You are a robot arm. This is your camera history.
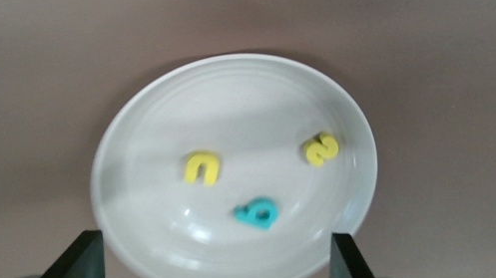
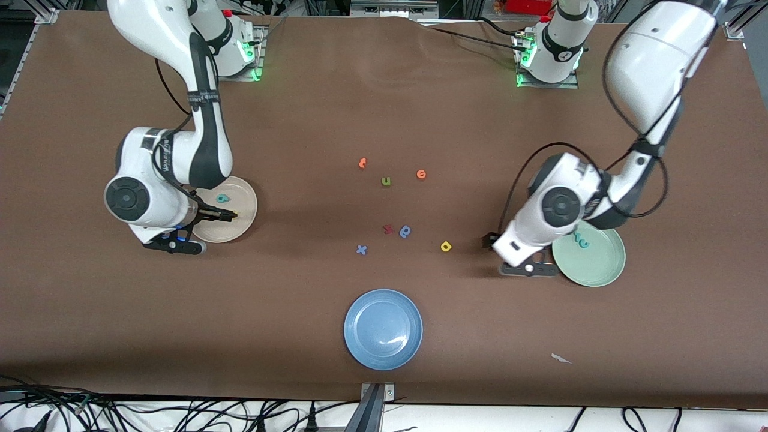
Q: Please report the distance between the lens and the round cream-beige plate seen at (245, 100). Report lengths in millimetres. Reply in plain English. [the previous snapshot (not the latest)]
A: The camera is 270 mm from the round cream-beige plate seen at (245, 100).
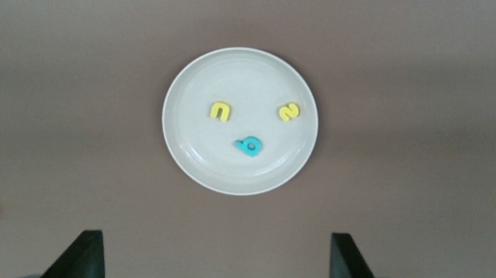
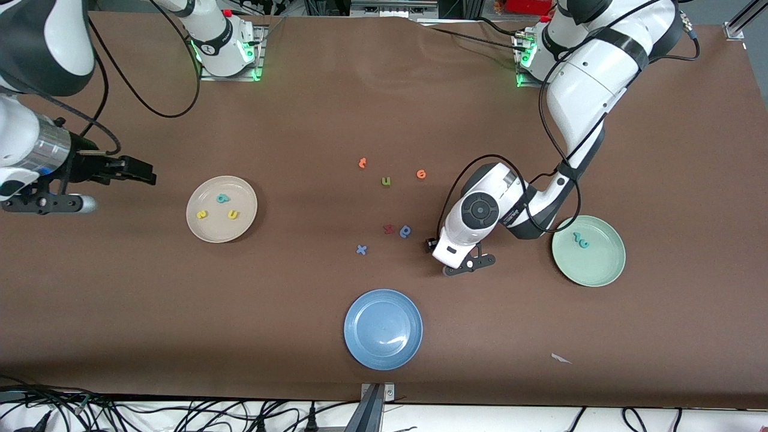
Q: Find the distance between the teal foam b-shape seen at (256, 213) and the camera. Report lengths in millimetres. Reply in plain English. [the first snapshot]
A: 306 mm or so.
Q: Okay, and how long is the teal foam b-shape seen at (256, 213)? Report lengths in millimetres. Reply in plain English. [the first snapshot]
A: It measures roughly 34 mm.
